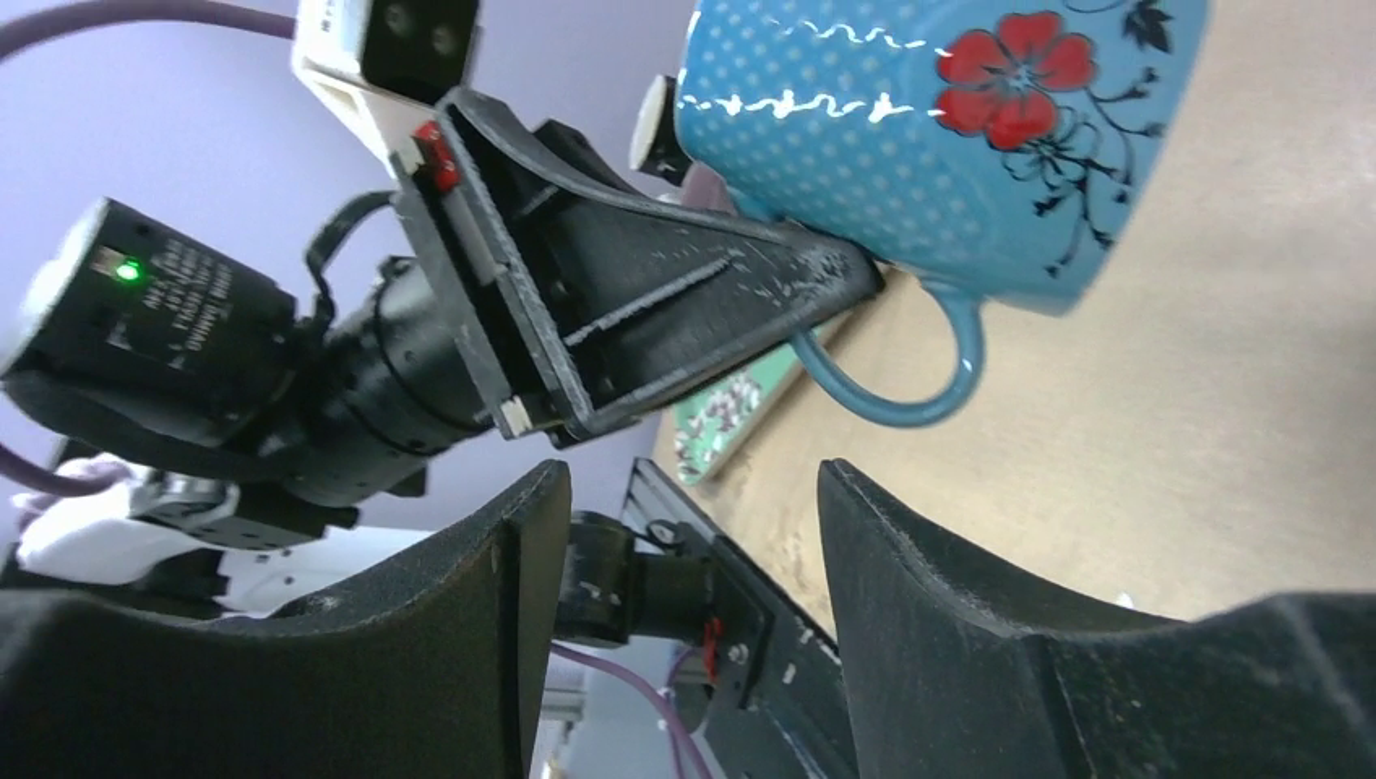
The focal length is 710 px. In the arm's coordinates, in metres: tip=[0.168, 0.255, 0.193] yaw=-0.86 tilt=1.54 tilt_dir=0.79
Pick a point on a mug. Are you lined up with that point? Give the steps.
Mug: pixel (958, 146)
Going straight down, the gripper lands at: (1261, 584)
Error right in the picture ≈ 0.062 m, after correcting for the viewing angle (in raw pixels, the point is left of the landing spot)
Error up in the picture ≈ 0.049 m
Picture right, in the arm's axes = (cos(yaw), sin(yaw)) = (cos(-0.86), sin(-0.86)) = (0.652, -0.758)
Picture up, in the arm's axes = (-sin(yaw), cos(yaw)) = (0.758, 0.652)
Move = error right * picture right + error up * picture up = 0.062 * (0.652, -0.758) + 0.049 * (0.758, 0.652) = (0.078, -0.015) m
Goal = tip + move = (0.168, 0.255) + (0.078, -0.015) = (0.246, 0.240) m
Length of the move = sqrt(0.078^2 + (-0.015)^2) = 0.079 m
Lined up (within 0.02 m)? 0.079 >= 0.02, so no
